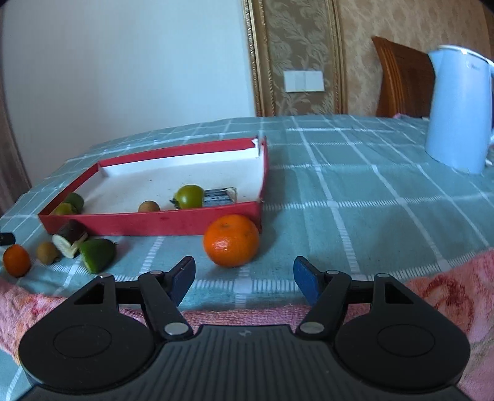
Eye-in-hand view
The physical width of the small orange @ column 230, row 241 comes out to 1.7 inches.
